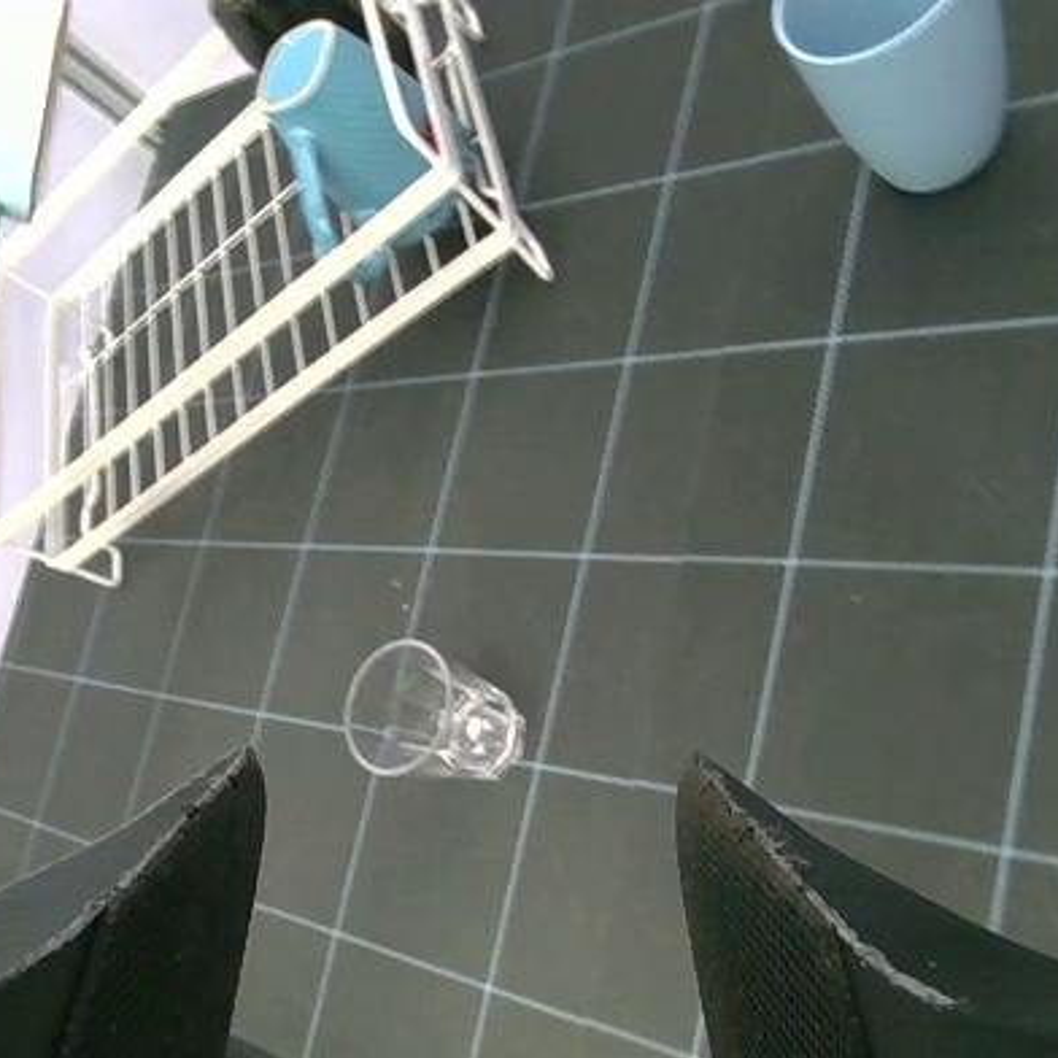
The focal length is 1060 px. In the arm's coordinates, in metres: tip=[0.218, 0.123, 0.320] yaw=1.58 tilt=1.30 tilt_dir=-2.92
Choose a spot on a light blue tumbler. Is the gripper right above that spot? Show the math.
Light blue tumbler: at (905, 74)
Where the gripper would land: (983, 936)
Offset right in the picture: about 0.039 m (as if seen from straight overhead; perspective puts the point's pixel left of the landing spot)
Offset up in the picture: about 0.310 m
Picture right, in the arm's axes = (cos(yaw), sin(yaw)) = (cos(1.58), sin(1.58)) = (-0.009, 1.000)
Picture up, in the arm's axes = (-sin(yaw), cos(yaw)) = (-1.000, -0.009)
Move = offset right * picture right + offset up * picture up = 0.039 * (-0.009, 1.000) + 0.310 * (-1.000, -0.009) = (-0.310, 0.036) m
Goal = tip + move = (0.218, 0.123) + (-0.310, 0.036) = (-0.092, 0.159) m
Distance to move = sqrt((-0.310)^2 + 0.036^2) = 0.312 m
Lined up (within 0.02 m)? 0.312 >= 0.02, so no
